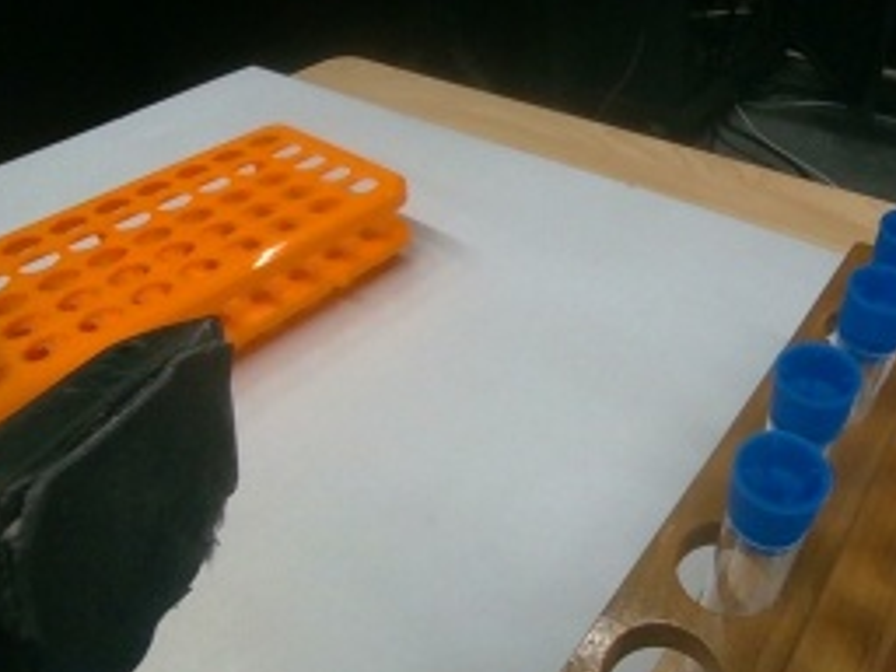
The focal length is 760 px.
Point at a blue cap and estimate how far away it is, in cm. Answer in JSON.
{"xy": [778, 470], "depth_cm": 13.5}
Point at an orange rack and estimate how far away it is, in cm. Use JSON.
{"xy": [243, 232], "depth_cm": 35.6}
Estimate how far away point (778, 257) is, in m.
0.391
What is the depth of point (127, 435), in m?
0.067
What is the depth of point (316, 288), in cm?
36.5
